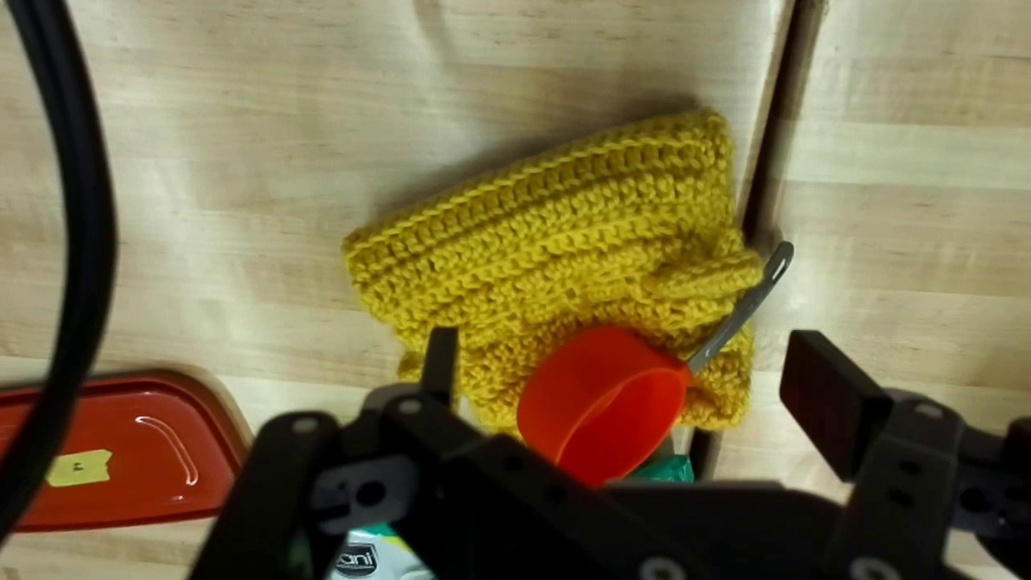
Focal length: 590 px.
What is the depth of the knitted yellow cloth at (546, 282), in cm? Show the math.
Actual span ≈ 15.3 cm
Edges: (404, 346), (731, 201)
Span in the image = √((731 − 404)² + (346 − 201)²) = 358 px
Depth = focal length × actual span / span in the image = 590 × 15.3 / 358 = 25.2 cm
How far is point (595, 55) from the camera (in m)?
0.258
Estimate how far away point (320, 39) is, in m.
0.265
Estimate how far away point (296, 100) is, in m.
0.278
